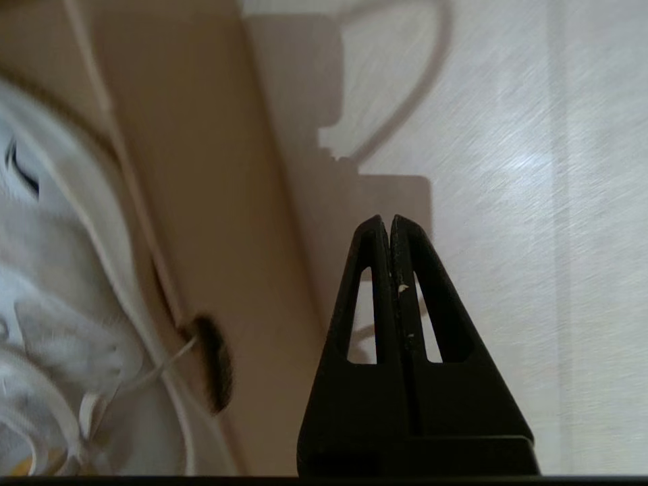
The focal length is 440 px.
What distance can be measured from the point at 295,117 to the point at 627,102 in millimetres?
167

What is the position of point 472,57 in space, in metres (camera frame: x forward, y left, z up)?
(0.210, -0.073, 0.092)

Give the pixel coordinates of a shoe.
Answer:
(39, 270)

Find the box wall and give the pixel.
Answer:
[216, 203]

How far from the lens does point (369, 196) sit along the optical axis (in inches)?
9.39

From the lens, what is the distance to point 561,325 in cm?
23.9

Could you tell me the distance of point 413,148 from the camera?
0.228m

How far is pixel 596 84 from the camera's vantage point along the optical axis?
203 mm

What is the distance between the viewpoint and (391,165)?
23.2 cm

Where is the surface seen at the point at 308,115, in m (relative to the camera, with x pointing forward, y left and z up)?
(0.232, 0.008, 0.067)

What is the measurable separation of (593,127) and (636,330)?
0.118 metres

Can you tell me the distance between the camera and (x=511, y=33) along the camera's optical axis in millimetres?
204

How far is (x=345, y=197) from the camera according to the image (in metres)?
0.240

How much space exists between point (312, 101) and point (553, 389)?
0.217 m

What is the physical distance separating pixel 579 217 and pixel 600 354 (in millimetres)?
84

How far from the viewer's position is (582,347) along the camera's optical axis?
0.241m
